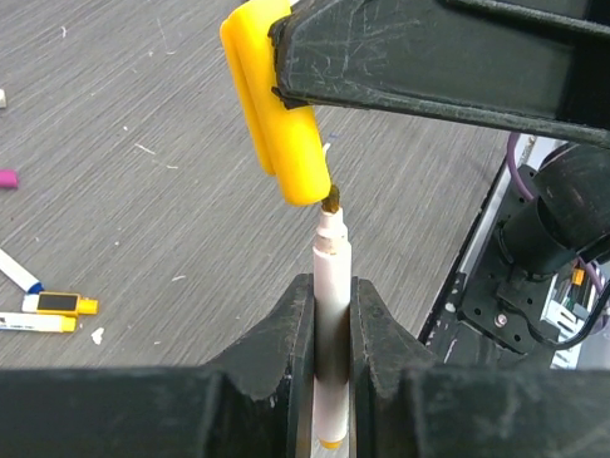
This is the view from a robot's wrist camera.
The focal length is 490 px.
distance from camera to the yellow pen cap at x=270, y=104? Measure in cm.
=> 9.5 cm.
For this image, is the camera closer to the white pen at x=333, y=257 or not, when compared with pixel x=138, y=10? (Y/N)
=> Y.
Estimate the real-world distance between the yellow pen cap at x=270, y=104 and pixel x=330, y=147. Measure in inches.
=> 14.3 in.
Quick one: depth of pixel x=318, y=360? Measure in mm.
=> 125 mm.
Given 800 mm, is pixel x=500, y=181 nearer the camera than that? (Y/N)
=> Y.
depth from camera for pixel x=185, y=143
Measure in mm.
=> 415 mm.
